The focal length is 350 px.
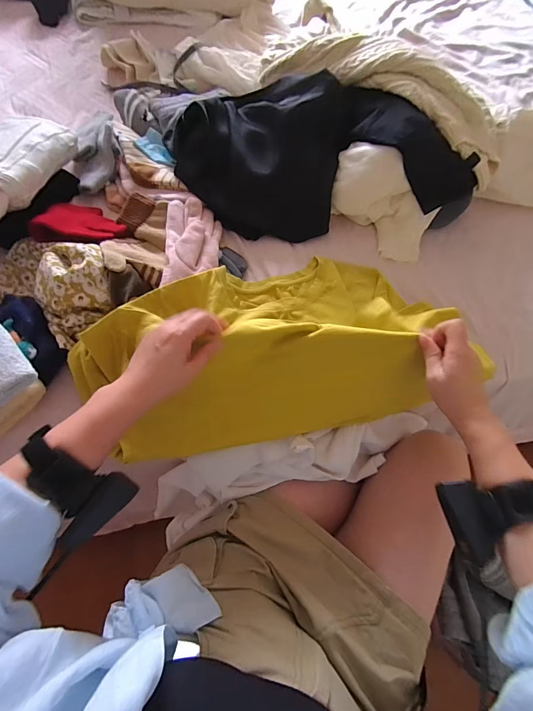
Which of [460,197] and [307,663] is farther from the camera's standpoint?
[460,197]

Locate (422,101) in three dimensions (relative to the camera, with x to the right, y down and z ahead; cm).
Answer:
(24.0, -39.1, 54.3)

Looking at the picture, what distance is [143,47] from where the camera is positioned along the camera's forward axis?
2.544 ft

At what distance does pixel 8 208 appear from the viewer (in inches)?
20.03

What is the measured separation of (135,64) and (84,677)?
998 mm

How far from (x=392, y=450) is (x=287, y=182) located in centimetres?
46.6

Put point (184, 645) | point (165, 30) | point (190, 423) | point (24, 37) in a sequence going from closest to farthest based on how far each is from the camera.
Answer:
point (184, 645) < point (190, 423) < point (24, 37) < point (165, 30)

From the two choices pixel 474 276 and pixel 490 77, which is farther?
pixel 490 77

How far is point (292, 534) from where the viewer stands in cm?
47.3

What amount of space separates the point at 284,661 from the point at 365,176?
648 millimetres

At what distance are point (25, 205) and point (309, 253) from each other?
17.65 inches

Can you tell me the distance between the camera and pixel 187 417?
465 mm

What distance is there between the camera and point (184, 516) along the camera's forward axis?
57.2 cm

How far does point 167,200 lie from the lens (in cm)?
59.7

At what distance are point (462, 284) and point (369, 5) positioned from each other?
0.979 meters

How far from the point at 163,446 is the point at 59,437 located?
16.3cm

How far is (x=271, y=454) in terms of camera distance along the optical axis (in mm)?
497

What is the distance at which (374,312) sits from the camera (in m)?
0.477

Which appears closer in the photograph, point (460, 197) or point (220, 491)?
point (220, 491)

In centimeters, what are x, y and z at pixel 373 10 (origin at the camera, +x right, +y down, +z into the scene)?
(30.1, -97.3, 99.3)

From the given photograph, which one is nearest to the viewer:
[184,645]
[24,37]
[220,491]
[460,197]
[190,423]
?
[184,645]

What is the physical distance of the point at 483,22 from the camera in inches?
39.54

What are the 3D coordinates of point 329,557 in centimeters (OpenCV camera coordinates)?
(8.1, 25.9, 45.1)
